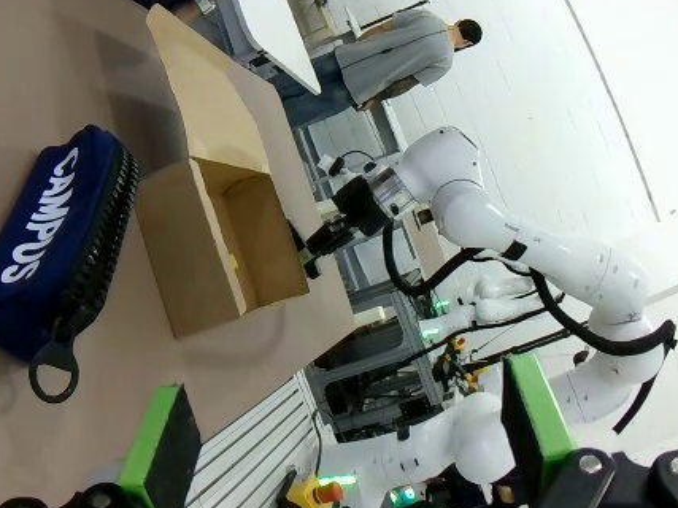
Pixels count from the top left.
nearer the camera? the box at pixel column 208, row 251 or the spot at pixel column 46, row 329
the spot at pixel column 46, row 329
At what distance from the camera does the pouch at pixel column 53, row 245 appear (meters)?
0.374 m
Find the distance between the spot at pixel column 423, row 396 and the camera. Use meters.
2.702 m
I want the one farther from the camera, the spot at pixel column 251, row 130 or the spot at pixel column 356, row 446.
the spot at pixel column 356, row 446
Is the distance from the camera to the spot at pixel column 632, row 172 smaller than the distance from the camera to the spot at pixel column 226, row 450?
no
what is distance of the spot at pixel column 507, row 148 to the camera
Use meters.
4.022 m
